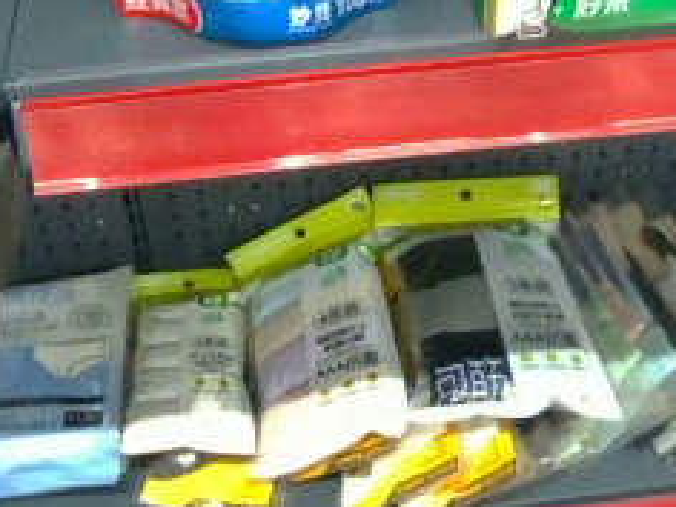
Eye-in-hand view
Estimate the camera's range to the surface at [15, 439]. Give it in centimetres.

70.4 centimetres.

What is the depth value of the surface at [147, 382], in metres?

0.739 metres.

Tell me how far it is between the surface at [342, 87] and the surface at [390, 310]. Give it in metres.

0.382 metres.

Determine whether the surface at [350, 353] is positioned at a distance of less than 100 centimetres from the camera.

Yes.

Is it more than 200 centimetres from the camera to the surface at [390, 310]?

No.

